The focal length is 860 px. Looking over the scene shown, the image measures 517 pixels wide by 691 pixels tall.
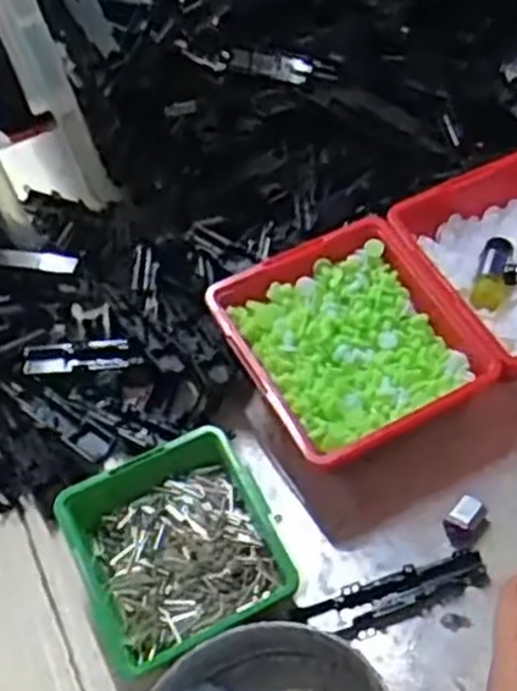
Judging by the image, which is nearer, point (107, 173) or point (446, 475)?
point (446, 475)

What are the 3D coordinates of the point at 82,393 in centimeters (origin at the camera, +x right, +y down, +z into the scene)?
(-12.7, 3.7, 66.0)

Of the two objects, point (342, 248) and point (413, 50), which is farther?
point (413, 50)

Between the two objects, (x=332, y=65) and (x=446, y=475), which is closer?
(x=446, y=475)

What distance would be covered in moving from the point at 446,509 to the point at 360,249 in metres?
0.208

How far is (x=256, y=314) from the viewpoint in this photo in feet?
2.012

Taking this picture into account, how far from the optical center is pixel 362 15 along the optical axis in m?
0.782

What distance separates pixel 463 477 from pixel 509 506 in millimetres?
54

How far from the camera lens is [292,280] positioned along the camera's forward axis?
63.1cm

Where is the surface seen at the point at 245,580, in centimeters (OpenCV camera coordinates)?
(-0.7, 13.7, 49.9)

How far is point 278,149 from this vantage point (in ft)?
2.388

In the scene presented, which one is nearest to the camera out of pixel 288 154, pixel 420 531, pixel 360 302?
pixel 420 531

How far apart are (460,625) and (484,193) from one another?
332 mm

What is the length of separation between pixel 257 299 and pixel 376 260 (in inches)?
3.56

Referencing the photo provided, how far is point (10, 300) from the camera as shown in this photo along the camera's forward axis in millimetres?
686

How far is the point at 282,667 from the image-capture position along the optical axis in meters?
0.485

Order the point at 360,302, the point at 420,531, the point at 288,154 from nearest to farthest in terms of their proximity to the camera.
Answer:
the point at 420,531, the point at 360,302, the point at 288,154

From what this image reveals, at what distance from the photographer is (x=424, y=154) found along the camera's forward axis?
73.6 centimetres

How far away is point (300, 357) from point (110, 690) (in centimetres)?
24.0

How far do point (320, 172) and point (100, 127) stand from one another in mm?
178

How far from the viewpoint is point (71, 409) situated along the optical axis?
652mm

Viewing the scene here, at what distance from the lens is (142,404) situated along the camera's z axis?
0.643m

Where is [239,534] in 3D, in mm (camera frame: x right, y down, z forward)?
(-11, 114, 517)
